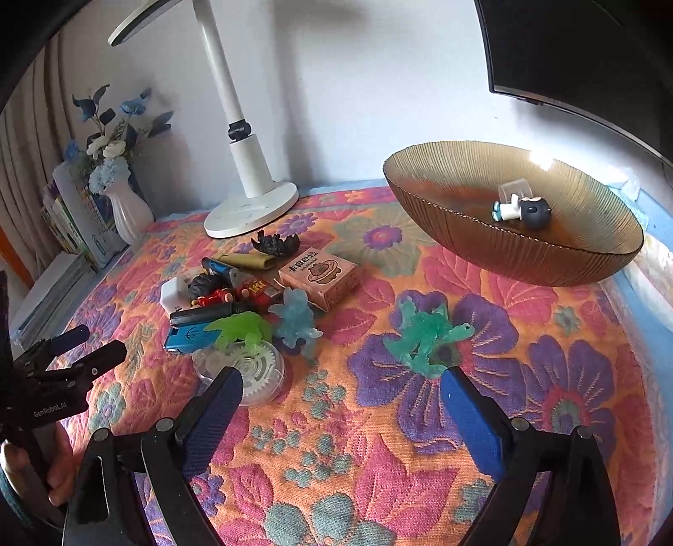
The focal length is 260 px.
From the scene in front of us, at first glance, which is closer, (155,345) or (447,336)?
(447,336)

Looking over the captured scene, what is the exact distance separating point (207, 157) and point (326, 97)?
272 millimetres

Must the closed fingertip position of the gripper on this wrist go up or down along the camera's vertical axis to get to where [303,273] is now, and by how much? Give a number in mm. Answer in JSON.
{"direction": "up", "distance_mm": 56}

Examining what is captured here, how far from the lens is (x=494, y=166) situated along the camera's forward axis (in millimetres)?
265

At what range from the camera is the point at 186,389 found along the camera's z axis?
0.16m

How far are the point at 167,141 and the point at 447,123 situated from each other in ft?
1.84

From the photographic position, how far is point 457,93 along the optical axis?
0.27m

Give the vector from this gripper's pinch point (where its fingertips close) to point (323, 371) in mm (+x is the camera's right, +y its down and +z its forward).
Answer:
(-11, 10, 30)

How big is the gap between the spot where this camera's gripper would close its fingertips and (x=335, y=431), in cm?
3.7

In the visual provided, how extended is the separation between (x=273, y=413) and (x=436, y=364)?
0.10 metres

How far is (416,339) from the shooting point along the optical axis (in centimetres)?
14.9

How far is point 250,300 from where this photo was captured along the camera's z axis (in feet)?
0.66

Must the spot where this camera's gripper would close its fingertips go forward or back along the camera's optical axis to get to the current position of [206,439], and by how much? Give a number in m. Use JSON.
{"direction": "back", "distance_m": 0.059}

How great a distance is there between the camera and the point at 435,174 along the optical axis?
0.28 m

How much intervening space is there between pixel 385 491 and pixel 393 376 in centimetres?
6.8

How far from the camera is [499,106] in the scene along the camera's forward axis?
10.28 inches

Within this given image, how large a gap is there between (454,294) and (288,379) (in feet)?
0.44

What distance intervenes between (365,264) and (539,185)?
0.25m

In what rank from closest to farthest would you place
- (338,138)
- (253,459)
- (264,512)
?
1. (264,512)
2. (253,459)
3. (338,138)

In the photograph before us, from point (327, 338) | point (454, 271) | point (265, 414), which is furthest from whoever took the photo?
point (454, 271)

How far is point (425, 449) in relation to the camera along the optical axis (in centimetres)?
11.2

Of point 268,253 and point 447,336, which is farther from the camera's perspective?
point 268,253

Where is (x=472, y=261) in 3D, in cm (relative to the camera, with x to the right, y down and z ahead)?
(9.7, -2.7, 17.0)

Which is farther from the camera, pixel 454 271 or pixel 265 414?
pixel 454 271

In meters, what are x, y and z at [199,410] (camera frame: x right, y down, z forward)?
(-0.048, 0.039, 0.073)

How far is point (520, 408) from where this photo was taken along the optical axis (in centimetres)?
11.1

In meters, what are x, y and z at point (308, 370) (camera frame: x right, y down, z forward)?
(-0.020, 0.047, 0.162)
